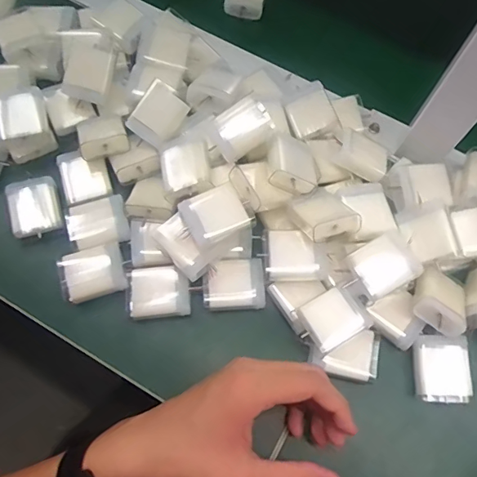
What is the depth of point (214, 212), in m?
0.366
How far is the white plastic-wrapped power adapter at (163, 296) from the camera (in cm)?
38.9
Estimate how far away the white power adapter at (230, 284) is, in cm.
38.9
